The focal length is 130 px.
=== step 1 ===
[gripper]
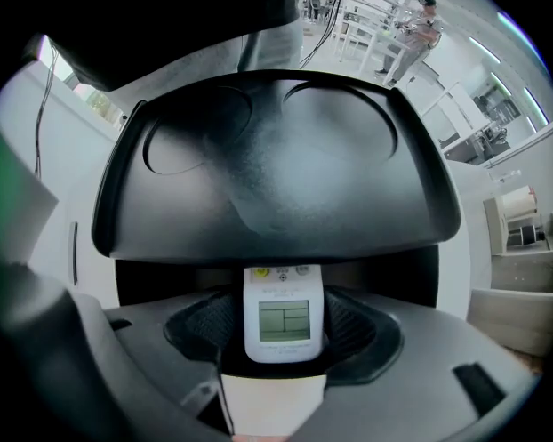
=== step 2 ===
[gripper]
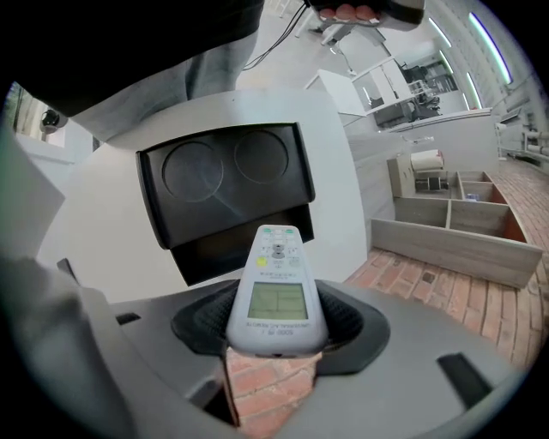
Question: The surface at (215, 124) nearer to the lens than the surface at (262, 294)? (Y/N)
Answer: N

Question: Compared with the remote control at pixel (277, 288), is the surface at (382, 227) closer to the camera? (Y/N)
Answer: N

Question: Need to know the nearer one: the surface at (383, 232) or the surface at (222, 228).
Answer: The surface at (222, 228)

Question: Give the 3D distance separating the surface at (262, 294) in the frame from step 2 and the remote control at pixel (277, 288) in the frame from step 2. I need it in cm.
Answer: 1.1 centimeters

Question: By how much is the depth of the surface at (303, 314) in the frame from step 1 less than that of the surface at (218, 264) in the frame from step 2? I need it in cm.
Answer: 12.5 centimeters

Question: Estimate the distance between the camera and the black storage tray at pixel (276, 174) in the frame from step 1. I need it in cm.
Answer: 6.3 centimeters

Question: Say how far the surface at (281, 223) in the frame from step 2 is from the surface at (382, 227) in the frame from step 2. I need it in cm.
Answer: 43.4 centimeters

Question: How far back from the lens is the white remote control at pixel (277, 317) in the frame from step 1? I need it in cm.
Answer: 6.6 centimeters

